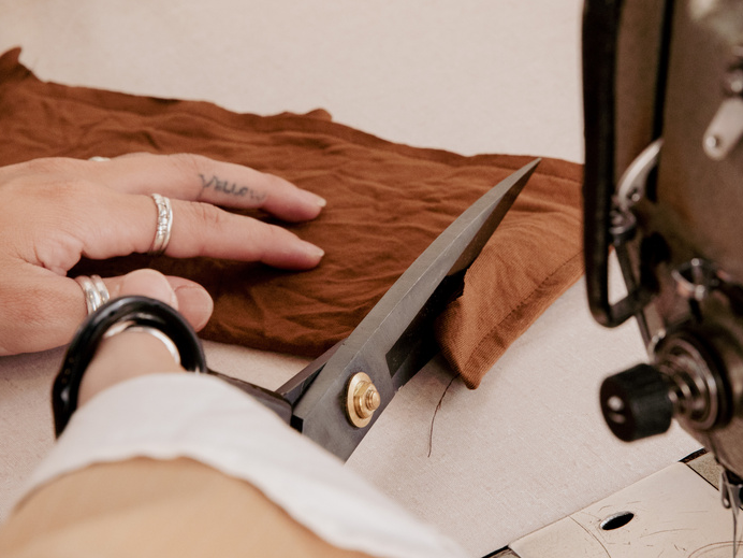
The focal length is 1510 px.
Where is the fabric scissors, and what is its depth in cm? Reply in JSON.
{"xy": [343, 367], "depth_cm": 55.0}
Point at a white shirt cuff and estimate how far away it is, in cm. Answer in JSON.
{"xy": [273, 472], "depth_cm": 39.3}
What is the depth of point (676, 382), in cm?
44.9
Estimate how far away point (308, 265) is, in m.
0.718
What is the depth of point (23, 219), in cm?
63.9
